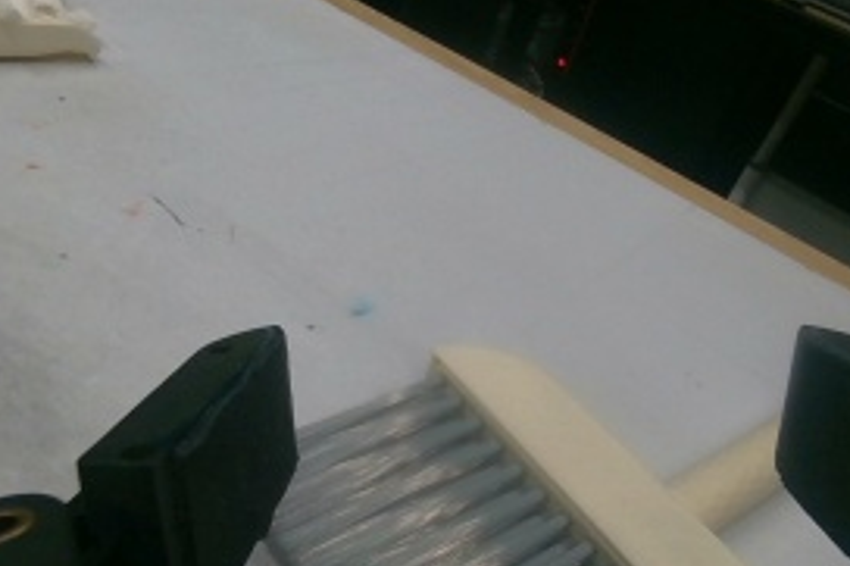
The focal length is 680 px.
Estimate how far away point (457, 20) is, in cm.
160.3
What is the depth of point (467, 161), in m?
0.38
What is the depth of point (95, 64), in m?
0.34
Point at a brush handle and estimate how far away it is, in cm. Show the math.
Pixel: (720, 489)
Edges: (722, 452), (754, 506)
Size in the image = sqrt((754 - 722)**2 + (506 - 452)**2) = 63 px
Physical size ~ 2.1 cm
Depth = focal length * physical size / size in the image = 680 * 2.1 / 63 = 22.7 cm
